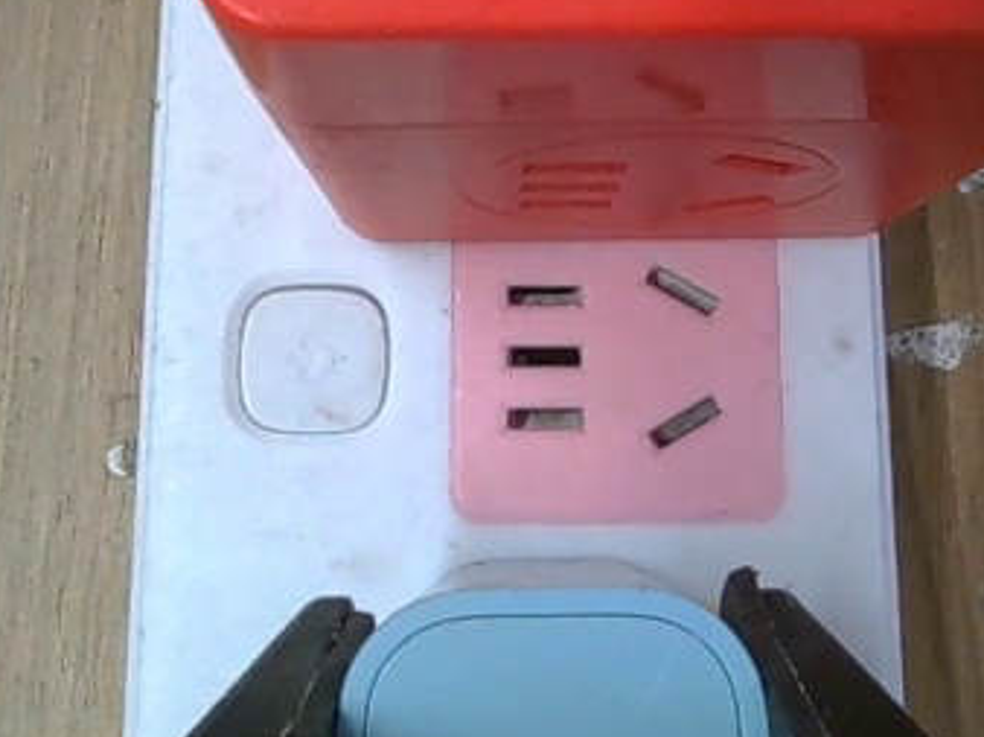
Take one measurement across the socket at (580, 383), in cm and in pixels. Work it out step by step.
True size ≈ 3.3 cm
Opposite edges: (455, 383), (781, 383)
Size in the image = 781 - 455 = 326 px
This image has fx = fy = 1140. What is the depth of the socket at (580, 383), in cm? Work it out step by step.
Distance = focal length · true size / size in the image = 1140 · 3.3 / 326 = 11.5 cm
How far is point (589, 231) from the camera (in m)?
0.114
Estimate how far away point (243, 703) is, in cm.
7.1
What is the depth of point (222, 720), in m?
0.069
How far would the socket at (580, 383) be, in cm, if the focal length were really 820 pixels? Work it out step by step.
Distance = focal length · true size / size in the image = 820 · 3.3 / 326 = 8.3 cm
